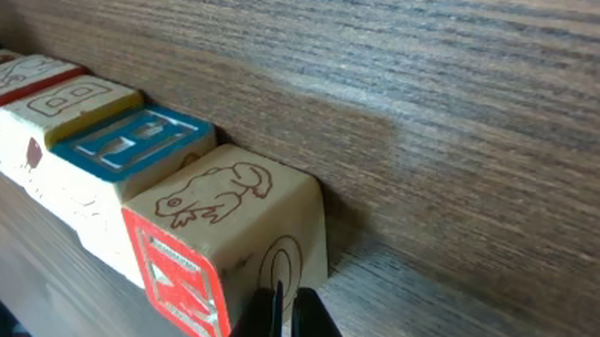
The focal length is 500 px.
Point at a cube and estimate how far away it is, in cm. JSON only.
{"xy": [224, 222], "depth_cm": 9.2}
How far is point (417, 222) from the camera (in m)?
0.091
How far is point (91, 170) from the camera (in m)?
0.108
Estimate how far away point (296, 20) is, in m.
0.089
